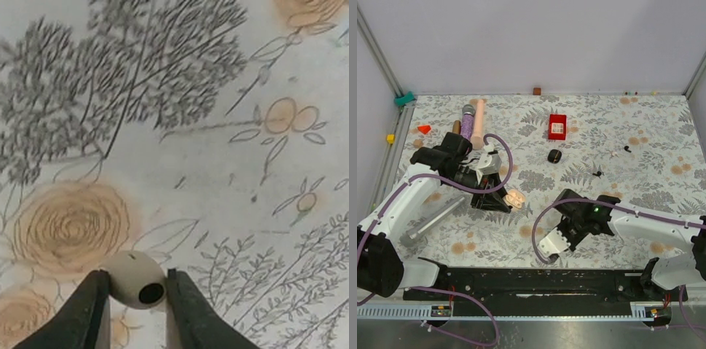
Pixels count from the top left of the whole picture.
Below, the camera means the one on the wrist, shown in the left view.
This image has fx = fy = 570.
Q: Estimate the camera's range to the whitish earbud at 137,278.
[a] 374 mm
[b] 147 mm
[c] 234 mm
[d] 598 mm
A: [b] 147 mm
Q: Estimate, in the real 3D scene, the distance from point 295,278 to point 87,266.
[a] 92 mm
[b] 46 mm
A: [a] 92 mm
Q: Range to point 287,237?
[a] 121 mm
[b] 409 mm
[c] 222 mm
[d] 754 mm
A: [c] 222 mm
